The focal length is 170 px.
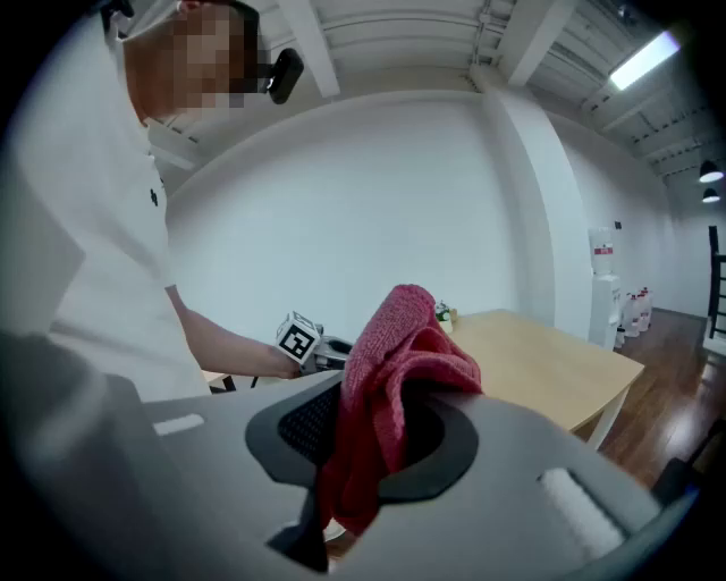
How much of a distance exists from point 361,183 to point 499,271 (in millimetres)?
1209

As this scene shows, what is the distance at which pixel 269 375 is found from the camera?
320 mm

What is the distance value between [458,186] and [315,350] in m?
1.37

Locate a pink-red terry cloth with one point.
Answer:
(397, 339)

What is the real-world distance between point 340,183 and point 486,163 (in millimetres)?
1153

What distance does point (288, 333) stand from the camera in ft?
0.97

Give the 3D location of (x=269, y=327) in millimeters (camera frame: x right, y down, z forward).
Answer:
(-816, 341, 1340)

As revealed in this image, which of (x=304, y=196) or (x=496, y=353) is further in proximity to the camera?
(x=304, y=196)

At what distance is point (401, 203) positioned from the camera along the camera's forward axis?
111.9 centimetres

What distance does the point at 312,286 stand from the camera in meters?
1.25

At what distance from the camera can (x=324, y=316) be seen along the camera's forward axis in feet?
4.13

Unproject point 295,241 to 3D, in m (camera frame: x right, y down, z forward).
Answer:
(-0.530, -0.357, 1.238)

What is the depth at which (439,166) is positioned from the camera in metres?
1.05

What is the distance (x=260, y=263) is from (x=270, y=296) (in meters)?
0.29

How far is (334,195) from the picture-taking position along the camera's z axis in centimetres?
117.1

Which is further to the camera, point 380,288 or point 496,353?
point 380,288

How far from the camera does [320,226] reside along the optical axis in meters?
1.20
